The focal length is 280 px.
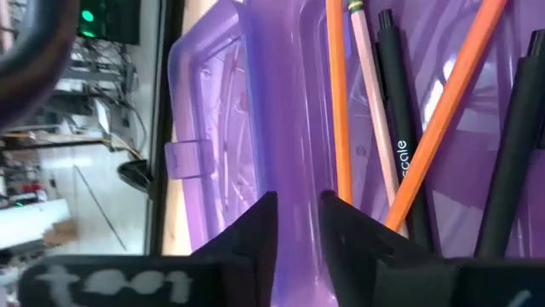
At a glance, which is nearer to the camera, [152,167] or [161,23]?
[161,23]

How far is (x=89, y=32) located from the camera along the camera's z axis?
2061 millimetres

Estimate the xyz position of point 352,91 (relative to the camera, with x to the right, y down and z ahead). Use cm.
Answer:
(4.4, -3.7, 15.6)

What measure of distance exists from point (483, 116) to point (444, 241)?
6.1 centimetres

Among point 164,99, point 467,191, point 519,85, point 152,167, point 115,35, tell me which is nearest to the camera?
point 519,85

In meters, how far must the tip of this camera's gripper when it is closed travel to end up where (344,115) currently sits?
0.07

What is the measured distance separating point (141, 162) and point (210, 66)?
189 millimetres

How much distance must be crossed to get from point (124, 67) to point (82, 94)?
57.9 centimetres

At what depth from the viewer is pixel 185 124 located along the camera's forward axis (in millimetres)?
277

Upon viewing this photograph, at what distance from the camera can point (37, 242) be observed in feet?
12.12

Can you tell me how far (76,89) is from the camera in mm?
2664

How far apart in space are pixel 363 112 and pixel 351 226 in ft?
0.31

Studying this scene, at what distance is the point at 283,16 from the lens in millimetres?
170

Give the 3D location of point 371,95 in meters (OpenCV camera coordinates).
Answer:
(0.050, -0.031, 0.141)

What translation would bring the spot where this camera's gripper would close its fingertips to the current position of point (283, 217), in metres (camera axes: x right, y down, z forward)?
(-0.004, 0.021, 0.071)

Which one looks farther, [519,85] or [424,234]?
[424,234]

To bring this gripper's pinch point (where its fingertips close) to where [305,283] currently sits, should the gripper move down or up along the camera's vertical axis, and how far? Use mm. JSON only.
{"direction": "down", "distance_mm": 67}

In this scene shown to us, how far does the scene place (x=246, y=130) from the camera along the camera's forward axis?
0.23 metres

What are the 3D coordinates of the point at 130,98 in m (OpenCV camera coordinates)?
(-1.338, -0.538, 2.555)

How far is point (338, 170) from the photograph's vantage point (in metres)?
0.16

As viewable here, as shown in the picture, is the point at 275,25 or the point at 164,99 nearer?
the point at 275,25

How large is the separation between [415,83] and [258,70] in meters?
0.09

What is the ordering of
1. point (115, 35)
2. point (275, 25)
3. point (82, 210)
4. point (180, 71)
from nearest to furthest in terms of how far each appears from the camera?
1. point (275, 25)
2. point (180, 71)
3. point (115, 35)
4. point (82, 210)

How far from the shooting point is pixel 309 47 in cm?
17.0

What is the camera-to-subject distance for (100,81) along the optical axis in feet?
8.34

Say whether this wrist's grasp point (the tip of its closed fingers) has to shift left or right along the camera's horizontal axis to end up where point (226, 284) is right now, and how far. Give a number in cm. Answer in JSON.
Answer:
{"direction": "left", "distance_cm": 1.6}

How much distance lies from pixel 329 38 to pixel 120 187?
3315 mm
